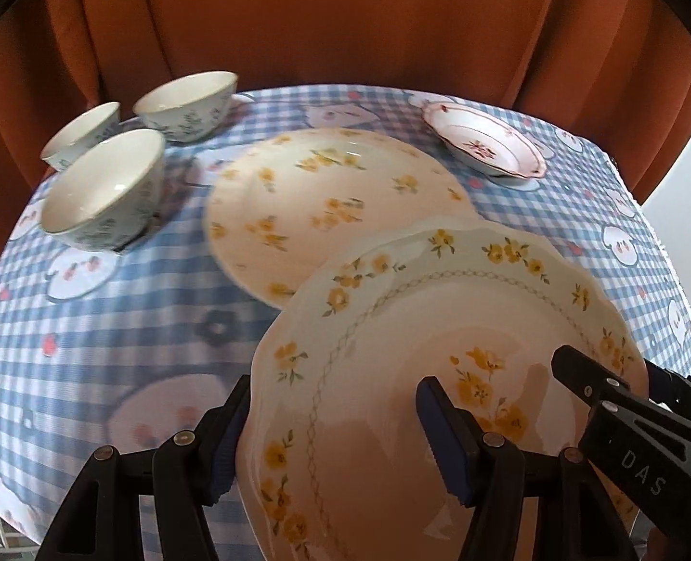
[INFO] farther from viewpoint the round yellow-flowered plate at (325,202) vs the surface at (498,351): the round yellow-flowered plate at (325,202)
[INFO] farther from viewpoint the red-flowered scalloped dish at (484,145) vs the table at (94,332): the red-flowered scalloped dish
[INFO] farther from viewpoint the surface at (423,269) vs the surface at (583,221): the surface at (583,221)
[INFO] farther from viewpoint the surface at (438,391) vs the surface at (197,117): the surface at (197,117)
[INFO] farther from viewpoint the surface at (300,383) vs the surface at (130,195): the surface at (130,195)
